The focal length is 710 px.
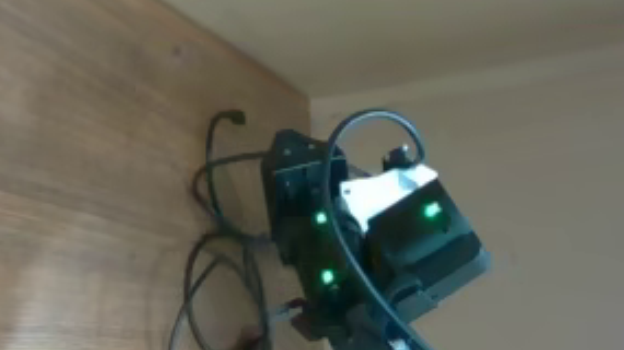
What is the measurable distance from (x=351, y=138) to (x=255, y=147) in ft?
0.61

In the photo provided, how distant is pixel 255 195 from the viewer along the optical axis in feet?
2.81

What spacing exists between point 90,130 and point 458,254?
1.040 feet

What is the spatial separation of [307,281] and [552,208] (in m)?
0.48

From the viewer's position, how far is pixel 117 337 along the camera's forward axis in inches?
23.27

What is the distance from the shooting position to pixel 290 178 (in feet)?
1.84

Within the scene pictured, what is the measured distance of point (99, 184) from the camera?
0.59 m

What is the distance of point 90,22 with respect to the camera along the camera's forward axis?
61.0cm

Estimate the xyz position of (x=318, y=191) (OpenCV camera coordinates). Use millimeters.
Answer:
(3, 12, 556)

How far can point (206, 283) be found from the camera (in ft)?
2.40

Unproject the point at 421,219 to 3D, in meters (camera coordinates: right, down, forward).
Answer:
(0.071, 0.030, 0.493)

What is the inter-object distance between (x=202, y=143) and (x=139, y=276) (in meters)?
0.19

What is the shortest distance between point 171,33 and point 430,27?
0.30 metres

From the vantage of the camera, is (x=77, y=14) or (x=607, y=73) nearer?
(x=77, y=14)

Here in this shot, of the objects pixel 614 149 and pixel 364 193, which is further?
pixel 614 149

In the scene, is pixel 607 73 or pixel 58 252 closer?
pixel 58 252

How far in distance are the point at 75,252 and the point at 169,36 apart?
10.74 inches

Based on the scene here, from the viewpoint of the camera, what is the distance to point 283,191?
56.5 cm

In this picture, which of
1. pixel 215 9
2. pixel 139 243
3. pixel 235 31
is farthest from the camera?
pixel 235 31

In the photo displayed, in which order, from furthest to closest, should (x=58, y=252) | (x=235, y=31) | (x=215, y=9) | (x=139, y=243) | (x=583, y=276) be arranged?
(x=583, y=276) → (x=235, y=31) → (x=215, y=9) → (x=139, y=243) → (x=58, y=252)

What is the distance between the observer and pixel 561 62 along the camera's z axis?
91.7 cm

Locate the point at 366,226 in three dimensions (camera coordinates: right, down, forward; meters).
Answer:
(0.038, 0.037, 0.531)

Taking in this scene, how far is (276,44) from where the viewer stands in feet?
2.77
